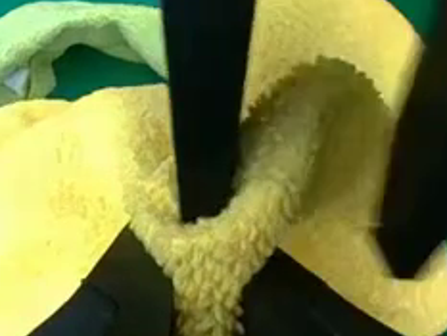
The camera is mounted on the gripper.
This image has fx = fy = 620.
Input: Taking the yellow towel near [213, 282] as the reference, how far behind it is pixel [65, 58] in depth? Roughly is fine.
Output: 38 centimetres
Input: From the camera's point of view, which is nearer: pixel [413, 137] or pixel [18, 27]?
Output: pixel [413, 137]
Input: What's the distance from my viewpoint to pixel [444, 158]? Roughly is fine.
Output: 8 centimetres
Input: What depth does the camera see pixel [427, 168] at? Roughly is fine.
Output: 8 centimetres
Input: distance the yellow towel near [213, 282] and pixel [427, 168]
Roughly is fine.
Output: 3 centimetres
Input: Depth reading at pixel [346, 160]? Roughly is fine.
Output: 10 centimetres
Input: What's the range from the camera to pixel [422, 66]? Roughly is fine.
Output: 9 centimetres
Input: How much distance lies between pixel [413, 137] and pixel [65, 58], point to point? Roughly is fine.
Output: 40 centimetres
